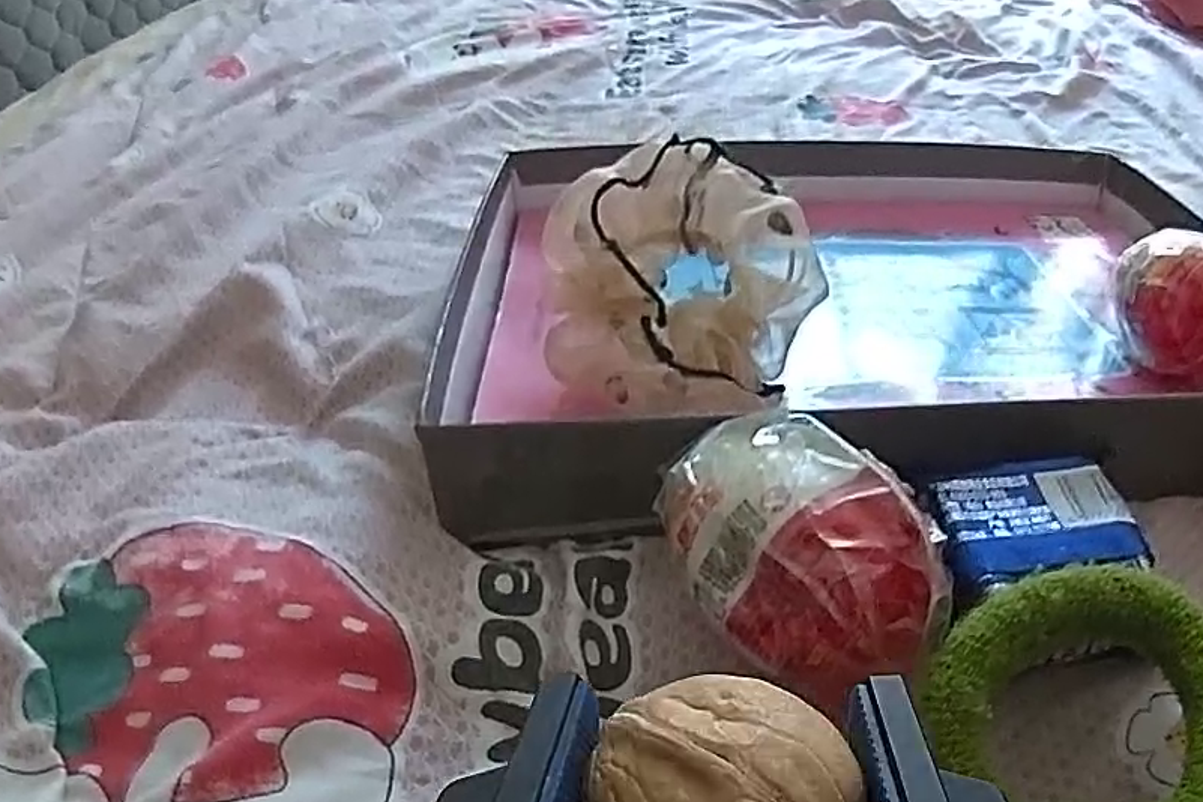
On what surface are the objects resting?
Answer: A pale, wrinkled fabric sheet with a strawberry print.
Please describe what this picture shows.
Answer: A gripper with a brown, walnut-like object between its jaws is positioned over a strawberry-print sheet, near a shallow open box holding a sheer scrunchie-like item, with red items in clear wrapping, a blue packet and a fuzzy green ring nearby.
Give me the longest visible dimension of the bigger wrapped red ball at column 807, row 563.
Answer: 0.068 metres
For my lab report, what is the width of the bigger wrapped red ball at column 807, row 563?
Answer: 0.048 metres
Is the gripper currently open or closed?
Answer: The gripper's jaws are partly open, with a walnut-like object between them.
